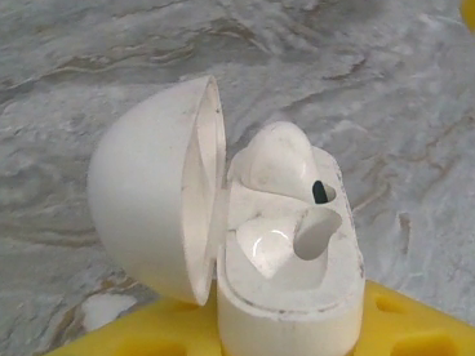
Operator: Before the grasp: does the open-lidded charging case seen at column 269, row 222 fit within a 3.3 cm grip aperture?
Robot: No.
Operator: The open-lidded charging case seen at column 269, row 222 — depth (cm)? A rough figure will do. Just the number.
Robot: 7
